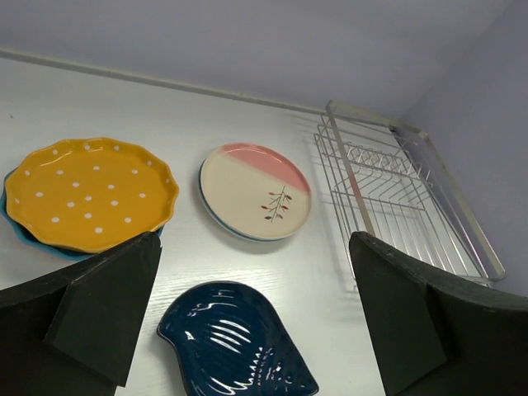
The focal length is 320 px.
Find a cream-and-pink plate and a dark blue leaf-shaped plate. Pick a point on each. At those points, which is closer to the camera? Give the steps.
Cream-and-pink plate: at (254, 191), depth ~ 56.7 cm
Dark blue leaf-shaped plate: at (235, 351), depth ~ 39.2 cm
Comparison: 39.2 < 56.7
Closer: dark blue leaf-shaped plate
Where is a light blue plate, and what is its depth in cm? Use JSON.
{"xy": [21, 238], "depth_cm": 34.7}
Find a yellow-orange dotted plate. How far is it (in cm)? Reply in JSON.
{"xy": [89, 194], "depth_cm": 41.3}
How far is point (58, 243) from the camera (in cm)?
34.4
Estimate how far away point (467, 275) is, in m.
0.718
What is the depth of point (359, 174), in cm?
77.4
